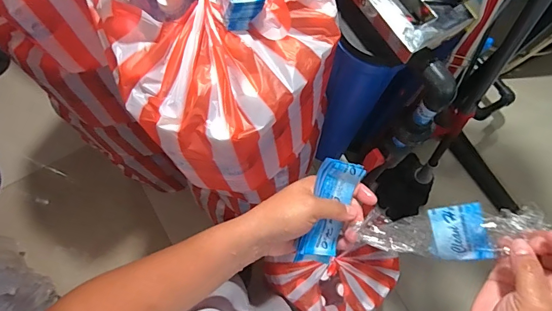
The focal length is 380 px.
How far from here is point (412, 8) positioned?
19.55 inches

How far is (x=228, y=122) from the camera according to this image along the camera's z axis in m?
0.436

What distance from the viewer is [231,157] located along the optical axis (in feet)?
1.545

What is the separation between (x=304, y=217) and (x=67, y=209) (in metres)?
1.523

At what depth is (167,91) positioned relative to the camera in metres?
0.437

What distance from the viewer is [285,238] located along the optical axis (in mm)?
363

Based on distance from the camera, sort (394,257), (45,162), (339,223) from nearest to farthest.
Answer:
(339,223), (394,257), (45,162)

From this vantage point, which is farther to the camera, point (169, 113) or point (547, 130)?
point (547, 130)

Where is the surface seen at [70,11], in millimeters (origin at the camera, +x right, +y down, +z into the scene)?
(-301, -210, 559)

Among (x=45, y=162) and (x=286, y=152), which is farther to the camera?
(x=45, y=162)

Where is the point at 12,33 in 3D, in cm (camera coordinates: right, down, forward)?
(-46.8, -21.7, 68.1)

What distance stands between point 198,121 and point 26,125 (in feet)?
4.737

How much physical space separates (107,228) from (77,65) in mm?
1185

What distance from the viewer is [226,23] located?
1.492ft

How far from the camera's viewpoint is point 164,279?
37.0 cm

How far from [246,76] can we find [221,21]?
0.079 m

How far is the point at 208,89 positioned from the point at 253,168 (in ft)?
0.469

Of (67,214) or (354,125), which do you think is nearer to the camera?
(354,125)

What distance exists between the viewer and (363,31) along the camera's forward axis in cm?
50.8

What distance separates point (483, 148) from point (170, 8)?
1.449 m

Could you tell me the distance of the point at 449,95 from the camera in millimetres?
483

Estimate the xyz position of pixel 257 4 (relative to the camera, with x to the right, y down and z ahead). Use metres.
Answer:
(-0.021, -0.174, 0.441)

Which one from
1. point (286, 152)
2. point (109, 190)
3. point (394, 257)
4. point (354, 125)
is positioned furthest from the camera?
point (109, 190)
